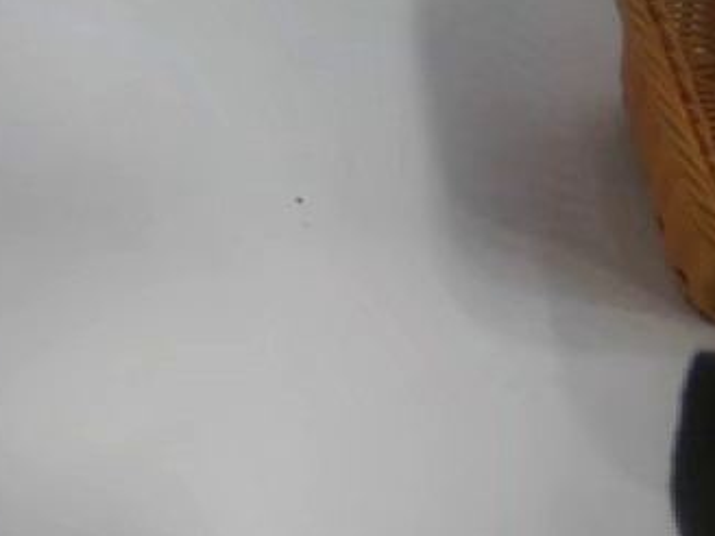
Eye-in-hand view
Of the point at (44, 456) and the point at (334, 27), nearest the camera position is the point at (44, 456).
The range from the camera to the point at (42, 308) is forty-one centimetres.
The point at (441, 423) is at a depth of forty-one centimetres.
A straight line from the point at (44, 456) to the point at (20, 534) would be three centimetres long.
